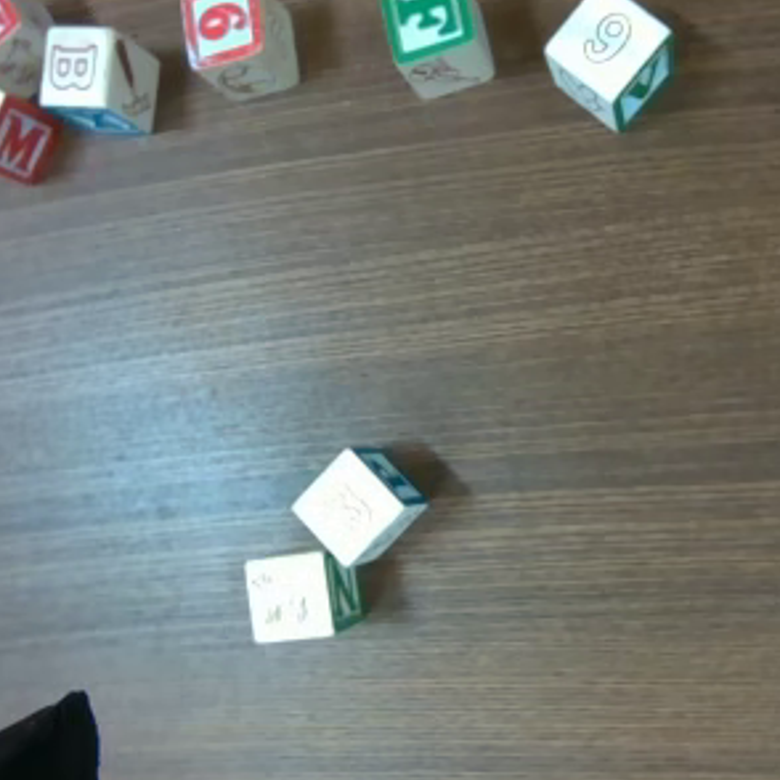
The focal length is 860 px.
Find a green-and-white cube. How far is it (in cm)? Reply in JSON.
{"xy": [303, 592], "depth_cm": 29.7}
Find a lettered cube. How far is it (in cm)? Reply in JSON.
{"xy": [433, 22], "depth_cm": 29.2}
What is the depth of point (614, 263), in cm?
30.9
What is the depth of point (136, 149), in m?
0.348
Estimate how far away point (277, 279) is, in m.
0.334
